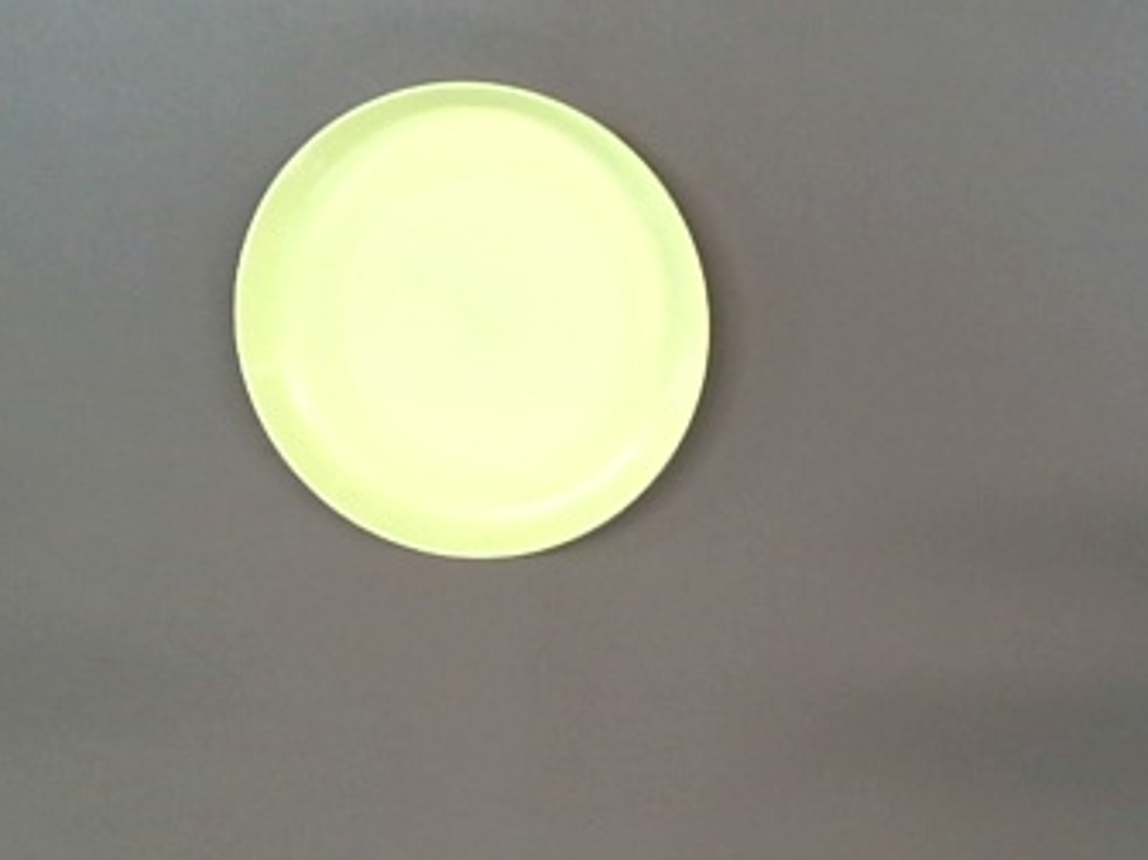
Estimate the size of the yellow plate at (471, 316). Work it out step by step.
Actual size ≈ 18.7 cm
Edges: (302, 149), (644, 491)
Size in the image = √((644 − 302)² + (491 − 149)²) = 484 px
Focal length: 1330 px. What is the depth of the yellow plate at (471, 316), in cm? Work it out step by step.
Distance = focal length × actual size ÷ size in the image = 1330 × 18.7 ÷ 484 = 51.4 cm
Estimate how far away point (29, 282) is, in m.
0.535
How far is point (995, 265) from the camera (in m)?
0.527
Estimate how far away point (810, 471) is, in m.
0.547
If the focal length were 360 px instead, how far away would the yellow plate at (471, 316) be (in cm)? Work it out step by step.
Distance = focal length × actual size ÷ size in the image = 360 × 18.7 ÷ 484 = 13.9 cm
